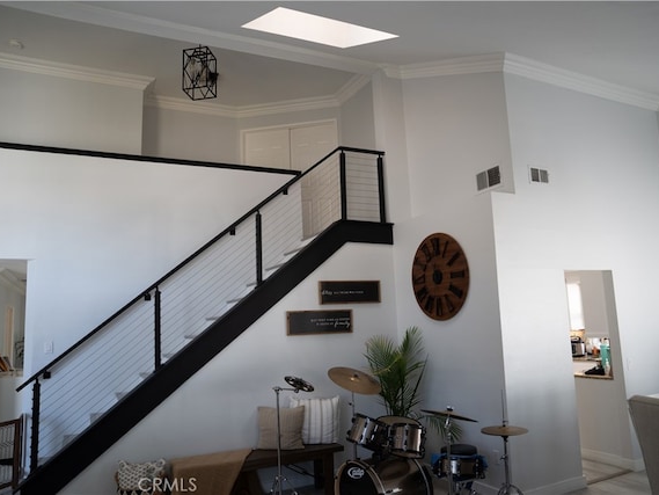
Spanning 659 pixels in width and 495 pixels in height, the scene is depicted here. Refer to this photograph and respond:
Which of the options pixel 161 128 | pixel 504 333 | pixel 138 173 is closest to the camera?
pixel 504 333

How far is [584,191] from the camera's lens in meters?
5.85

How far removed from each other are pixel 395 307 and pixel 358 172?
2114 millimetres

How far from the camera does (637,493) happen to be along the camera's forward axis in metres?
4.91

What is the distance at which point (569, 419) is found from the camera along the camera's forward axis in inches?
204

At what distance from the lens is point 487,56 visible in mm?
5689

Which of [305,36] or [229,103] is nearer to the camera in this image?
[305,36]

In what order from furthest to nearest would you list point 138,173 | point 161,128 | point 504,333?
point 161,128 → point 138,173 → point 504,333

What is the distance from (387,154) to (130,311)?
3578mm

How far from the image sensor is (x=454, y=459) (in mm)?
4310

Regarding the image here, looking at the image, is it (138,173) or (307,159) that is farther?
(307,159)

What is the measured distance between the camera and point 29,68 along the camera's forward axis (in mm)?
6714

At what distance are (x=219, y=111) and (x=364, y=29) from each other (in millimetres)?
3393

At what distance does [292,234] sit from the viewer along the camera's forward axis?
7014 mm

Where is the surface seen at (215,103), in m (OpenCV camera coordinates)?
(-1.82, -2.30, 8.33)

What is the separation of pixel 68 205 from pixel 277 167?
3419mm

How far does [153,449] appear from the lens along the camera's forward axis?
15.7ft

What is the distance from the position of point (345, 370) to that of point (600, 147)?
13.3 feet

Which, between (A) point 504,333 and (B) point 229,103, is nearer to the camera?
(A) point 504,333

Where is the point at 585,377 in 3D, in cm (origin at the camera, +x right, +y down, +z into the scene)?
(302, 153, 619)

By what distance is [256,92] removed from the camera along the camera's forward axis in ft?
26.3

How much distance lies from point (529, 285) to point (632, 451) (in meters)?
2.25

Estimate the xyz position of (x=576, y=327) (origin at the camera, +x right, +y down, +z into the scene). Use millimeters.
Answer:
(4238, 1373, 9022)
